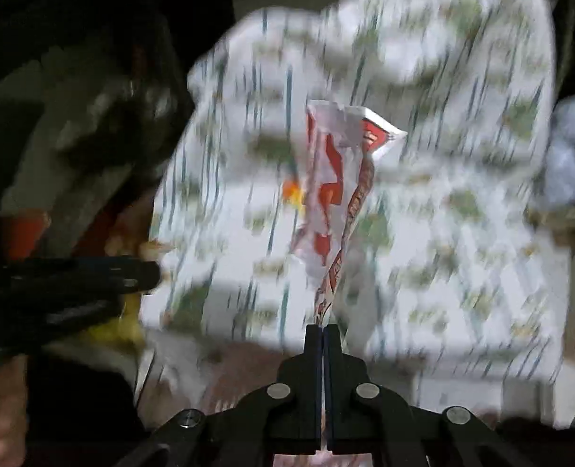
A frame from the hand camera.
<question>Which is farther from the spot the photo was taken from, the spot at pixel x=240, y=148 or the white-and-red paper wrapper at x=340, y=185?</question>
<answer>the spot at pixel x=240, y=148</answer>
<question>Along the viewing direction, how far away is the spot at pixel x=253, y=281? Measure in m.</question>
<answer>0.354 meters</answer>
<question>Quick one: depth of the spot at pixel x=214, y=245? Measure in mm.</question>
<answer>409 millimeters</answer>
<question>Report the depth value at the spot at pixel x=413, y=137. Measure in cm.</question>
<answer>42.5 centimeters</answer>
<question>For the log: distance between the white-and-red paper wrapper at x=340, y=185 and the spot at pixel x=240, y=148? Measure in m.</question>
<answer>0.332 meters</answer>
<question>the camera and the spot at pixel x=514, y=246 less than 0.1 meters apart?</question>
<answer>no</answer>
